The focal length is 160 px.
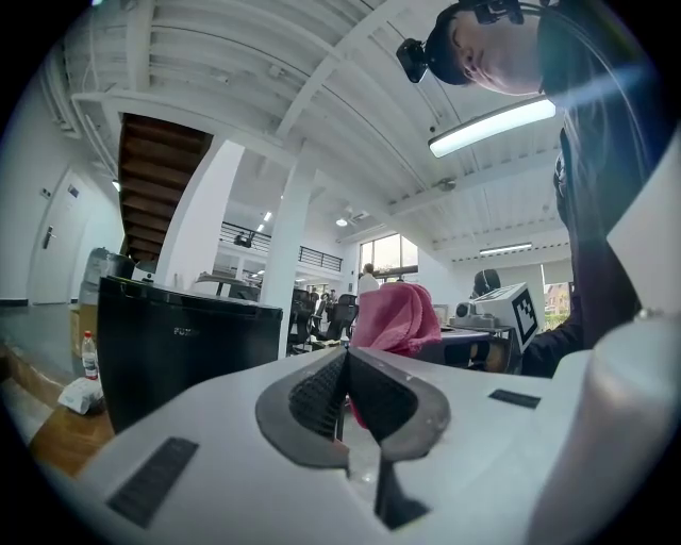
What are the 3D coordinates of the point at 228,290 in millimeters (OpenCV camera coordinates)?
(-1117, 207, 1348)

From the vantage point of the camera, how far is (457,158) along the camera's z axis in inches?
56.15

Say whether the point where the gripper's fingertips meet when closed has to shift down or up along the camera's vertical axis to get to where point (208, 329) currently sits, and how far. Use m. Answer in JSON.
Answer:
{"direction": "down", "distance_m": 0.075}

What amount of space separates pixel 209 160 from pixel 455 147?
2.230 meters

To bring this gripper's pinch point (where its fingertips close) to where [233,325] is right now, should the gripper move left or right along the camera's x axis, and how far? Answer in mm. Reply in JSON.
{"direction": "left", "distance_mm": 254}

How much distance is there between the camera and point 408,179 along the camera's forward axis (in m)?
1.943

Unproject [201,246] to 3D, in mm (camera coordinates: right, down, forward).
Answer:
(-2103, -329, 1905)

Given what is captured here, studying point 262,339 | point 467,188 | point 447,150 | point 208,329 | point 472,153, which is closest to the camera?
point 208,329

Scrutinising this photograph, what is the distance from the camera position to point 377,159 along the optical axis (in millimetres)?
1707

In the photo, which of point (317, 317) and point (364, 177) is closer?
point (364, 177)

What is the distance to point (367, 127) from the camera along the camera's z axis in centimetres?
130.8

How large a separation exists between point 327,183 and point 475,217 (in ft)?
8.819

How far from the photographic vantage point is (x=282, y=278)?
1255 mm

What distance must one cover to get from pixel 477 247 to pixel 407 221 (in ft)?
6.241

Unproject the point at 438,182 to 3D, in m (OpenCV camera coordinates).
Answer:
(1.018, -0.930, 1.468)

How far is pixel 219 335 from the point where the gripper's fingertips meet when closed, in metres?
0.339

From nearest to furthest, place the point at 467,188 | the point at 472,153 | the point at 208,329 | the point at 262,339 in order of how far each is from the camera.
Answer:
1. the point at 208,329
2. the point at 262,339
3. the point at 472,153
4. the point at 467,188

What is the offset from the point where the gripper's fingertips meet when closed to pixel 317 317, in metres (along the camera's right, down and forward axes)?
(-0.456, 0.771, 2.502)

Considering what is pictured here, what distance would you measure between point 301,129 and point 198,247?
6.404 feet

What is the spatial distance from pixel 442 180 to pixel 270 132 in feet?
6.010

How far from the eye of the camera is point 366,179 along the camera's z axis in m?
2.071

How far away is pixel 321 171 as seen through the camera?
65.69 inches

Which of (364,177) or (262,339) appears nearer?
(262,339)

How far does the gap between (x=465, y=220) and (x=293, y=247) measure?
10.183 ft

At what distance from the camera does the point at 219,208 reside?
2.524 meters

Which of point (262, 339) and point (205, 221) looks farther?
point (205, 221)

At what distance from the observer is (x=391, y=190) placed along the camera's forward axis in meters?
2.220
